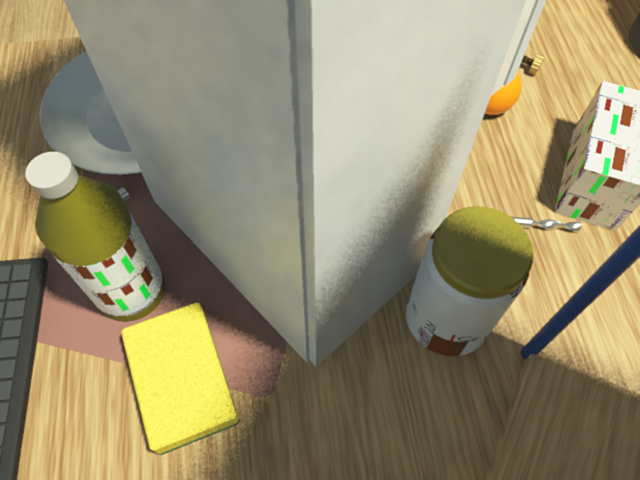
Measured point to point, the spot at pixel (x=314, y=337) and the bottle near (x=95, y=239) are 18.3 centimetres apart.
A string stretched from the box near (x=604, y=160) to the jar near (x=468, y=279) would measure 23.1 centimetres.
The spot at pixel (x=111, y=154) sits 63.8 centimetres from the camera.
